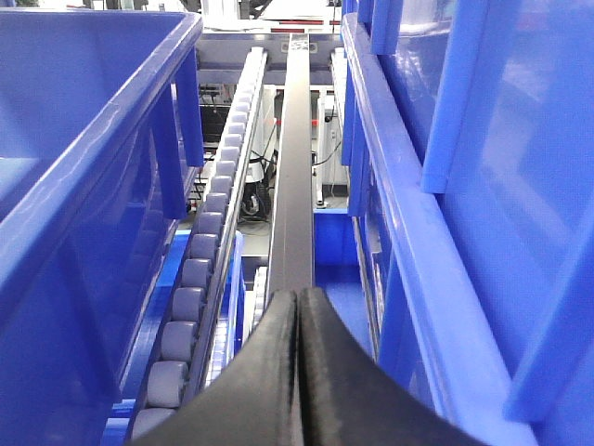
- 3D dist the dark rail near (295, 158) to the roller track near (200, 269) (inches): 7.4
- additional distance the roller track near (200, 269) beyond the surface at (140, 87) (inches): 4.6
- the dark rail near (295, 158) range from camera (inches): 21.0
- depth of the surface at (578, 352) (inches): 3.7
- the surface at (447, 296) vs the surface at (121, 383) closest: surface at (447, 296)
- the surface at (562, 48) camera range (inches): 4.2
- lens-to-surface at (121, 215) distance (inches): 11.5
